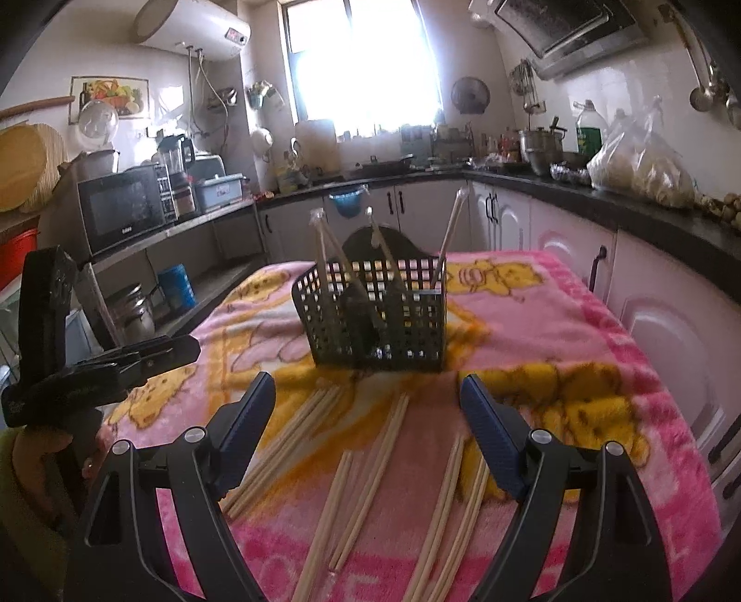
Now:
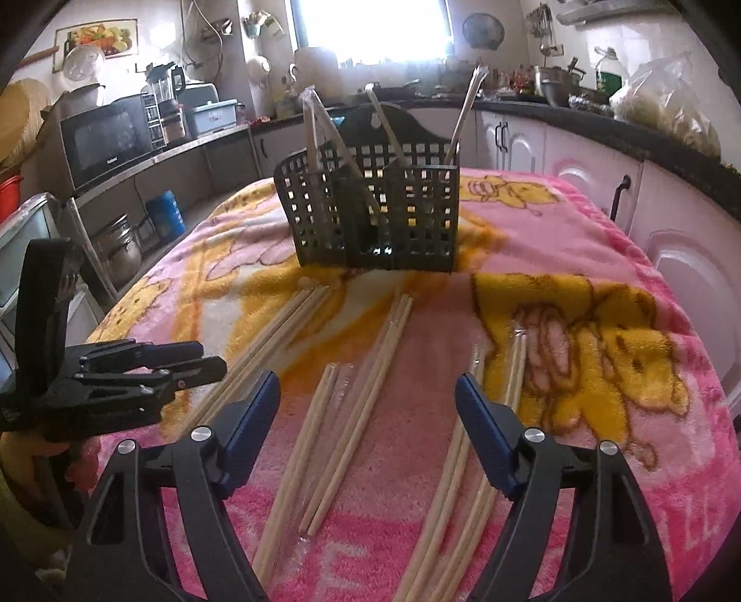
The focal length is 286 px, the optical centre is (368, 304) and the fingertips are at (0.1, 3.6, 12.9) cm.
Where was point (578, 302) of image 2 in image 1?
[546, 386]
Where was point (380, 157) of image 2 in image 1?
[380, 272]
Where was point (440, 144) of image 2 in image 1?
[429, 260]
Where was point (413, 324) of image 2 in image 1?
[410, 418]
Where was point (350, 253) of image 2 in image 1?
[357, 355]
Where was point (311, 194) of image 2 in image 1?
[323, 309]
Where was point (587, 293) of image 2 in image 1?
[553, 378]
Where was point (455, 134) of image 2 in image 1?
[443, 247]
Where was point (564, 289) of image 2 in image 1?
[533, 378]
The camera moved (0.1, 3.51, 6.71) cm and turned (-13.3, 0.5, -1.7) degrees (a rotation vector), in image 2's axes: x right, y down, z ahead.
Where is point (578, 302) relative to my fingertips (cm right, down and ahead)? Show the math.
In image 1: (546, 386)
Lens distortion: too large to triangulate
Depth ≈ 20.1 cm
Right of the camera ≈ 18.5 cm
Down from the camera ≈ -0.2 cm
From the fingertips = (right, down, depth) − fingertips = (18.5, -0.2, 20.1) − (0.1, 3.6, 12.9) = (18.4, -3.8, 7.2) cm
Would the fingertips close on that exact spot? no
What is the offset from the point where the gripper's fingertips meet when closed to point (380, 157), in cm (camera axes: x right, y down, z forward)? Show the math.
In image 1: (380, 272)
Lens distortion: too large to triangulate
Depth ≈ 27.7 cm
Right of the camera ≈ 1.3 cm
Down from the camera ≈ -15.9 cm
From the fingertips = (right, down, depth) − fingertips = (1.3, -15.9, 27.7) − (0.1, 3.6, 12.9) = (1.2, -19.5, 14.8) cm
Would the fingertips close on that exact spot? no
